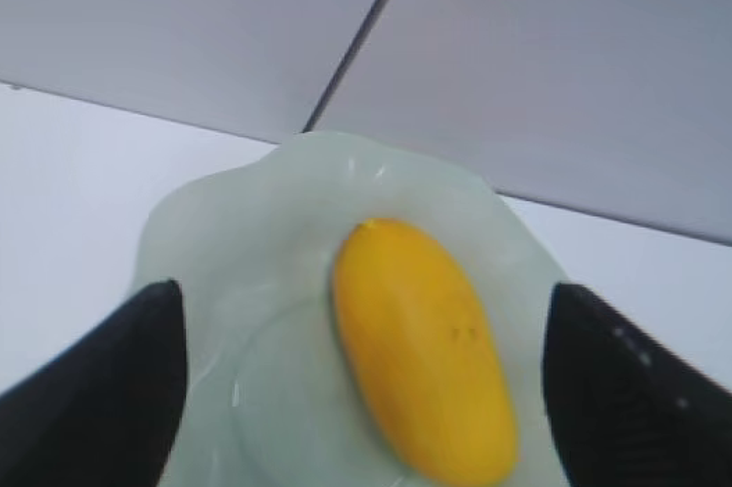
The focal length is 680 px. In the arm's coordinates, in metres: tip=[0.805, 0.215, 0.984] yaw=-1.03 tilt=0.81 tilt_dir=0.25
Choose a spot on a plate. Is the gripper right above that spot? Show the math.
Plate: pixel (275, 433)
Spot straight below the gripper: (224, 401)
Error right in the image ≈ 0.023 m
Error up in the image ≈ -0.012 m
Image right, in the arm's axes = (cos(yaw), sin(yaw)) = (cos(-1.03), sin(-1.03)) = (0.515, -0.857)
Image up, in the arm's axes = (-sin(yaw), cos(yaw)) = (0.857, 0.515)
Move = error right · image right + error up · image up = 0.023 · (0.515, -0.857) + (-0.012) · (0.857, 0.515) = (0.002, -0.026) m
Target = tip + move = (0.805, 0.215) + (0.002, -0.026) = (0.807, 0.189) m
Distance to move = √(0.002² + (-0.026)²) = 0.026 m
Lined up (within 0.02 m)? 0.026 ≥ 0.02, so no
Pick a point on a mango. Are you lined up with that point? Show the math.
Mango: pixel (411, 319)
Spot straight below the gripper: (224, 401)
Error right in the image ≈ 0.068 m
Error up in the image ≈ 0.032 m
Image right, in the arm's axes = (cos(yaw), sin(yaw)) = (cos(-1.03), sin(-1.03)) = (0.515, -0.857)
Image up, in the arm's axes = (-sin(yaw), cos(yaw)) = (0.857, 0.515)
Move = error right · image right + error up · image up = 0.068 · (0.515, -0.857) + 0.032 · (0.857, 0.515) = (0.062, -0.042) m
Target = tip + move = (0.805, 0.215) + (0.062, -0.042) = (0.867, 0.173) m
Distance to move = √(0.062² + (-0.042)²) = 0.075 m
Lined up (within 0.02 m)? 0.075 ≥ 0.02, so no
